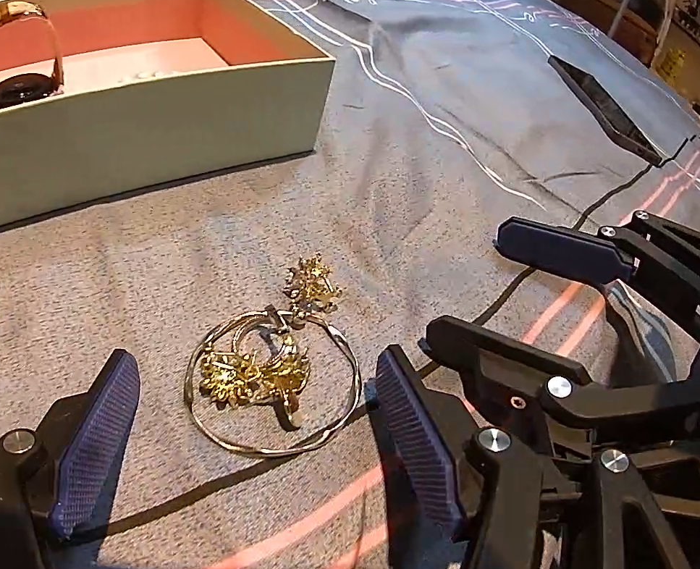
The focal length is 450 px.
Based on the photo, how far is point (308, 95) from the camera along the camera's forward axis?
17.7 cm

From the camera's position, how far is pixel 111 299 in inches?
5.10

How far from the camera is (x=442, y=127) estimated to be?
0.826ft

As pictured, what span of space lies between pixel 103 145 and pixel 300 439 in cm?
11.9

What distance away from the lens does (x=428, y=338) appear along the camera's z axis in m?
0.146

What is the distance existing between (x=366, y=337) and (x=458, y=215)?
83mm

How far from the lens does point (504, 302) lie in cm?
16.7

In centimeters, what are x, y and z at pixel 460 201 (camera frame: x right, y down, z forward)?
(5.3, -3.8, 20.6)

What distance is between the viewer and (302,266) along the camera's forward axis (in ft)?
0.524

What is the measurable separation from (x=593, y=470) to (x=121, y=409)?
109mm

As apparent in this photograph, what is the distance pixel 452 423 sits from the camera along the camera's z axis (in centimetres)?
8.9

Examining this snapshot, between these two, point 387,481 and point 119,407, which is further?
point 387,481

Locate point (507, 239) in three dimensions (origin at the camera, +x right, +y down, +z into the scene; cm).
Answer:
(6.8, -1.7, 18.2)

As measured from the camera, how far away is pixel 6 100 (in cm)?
16.1

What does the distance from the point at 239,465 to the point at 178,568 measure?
33mm

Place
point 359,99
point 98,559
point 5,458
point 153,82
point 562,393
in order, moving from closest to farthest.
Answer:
point 5,458
point 98,559
point 562,393
point 153,82
point 359,99

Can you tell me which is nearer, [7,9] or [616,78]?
[7,9]

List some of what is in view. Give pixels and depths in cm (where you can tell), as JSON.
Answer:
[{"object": "small gold earring", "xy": [313, 283], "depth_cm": 15.6}, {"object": "thin bangle", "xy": [282, 446]}, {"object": "pale box", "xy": [87, 140], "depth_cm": 12.8}, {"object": "tan-strapped watch", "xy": [14, 68], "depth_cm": 18.9}]
